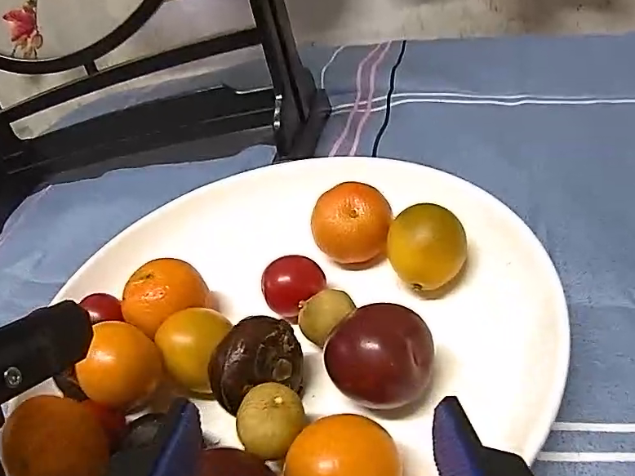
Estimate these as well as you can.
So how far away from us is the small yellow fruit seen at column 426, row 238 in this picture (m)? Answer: ~0.223 m.
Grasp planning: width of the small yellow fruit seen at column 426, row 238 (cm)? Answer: ~3.7 cm.
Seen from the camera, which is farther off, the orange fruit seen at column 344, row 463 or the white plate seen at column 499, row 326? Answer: The white plate.
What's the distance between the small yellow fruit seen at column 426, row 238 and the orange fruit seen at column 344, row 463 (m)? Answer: ~0.115 m.
